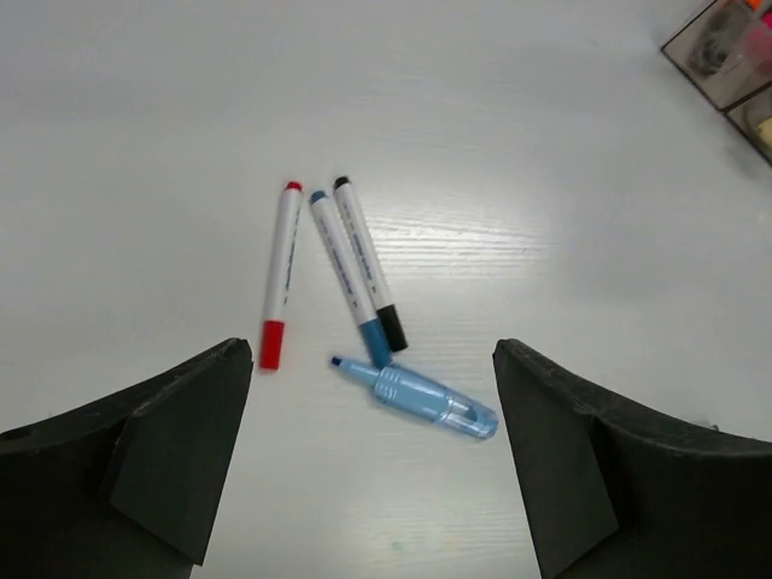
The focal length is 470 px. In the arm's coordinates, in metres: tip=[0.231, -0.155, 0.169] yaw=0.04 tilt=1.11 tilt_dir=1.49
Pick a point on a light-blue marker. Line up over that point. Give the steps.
Light-blue marker: at (423, 401)
Spot straight below the gripper: (323, 371)
Offset right in the image ≈ 0.062 m
Offset up in the image ≈ -0.020 m
Image right, in the arm's axes = (cos(yaw), sin(yaw)) = (cos(0.04), sin(0.04)) = (0.999, 0.040)
Image up, in the arm's axes = (-sin(yaw), cos(yaw)) = (-0.040, 0.999)
Move = offset right × image right + offset up × image up = 0.062 × (0.999, 0.040) + (-0.020) × (-0.040, 0.999) = (0.063, -0.018) m
Goal = tip + move = (0.231, -0.155) + (0.063, -0.018) = (0.294, -0.173) m
Length of the move = √(0.063² + (-0.018)²) = 0.066 m
Already lined up (within 0.02 m)? 0.066 ≥ 0.02, so no
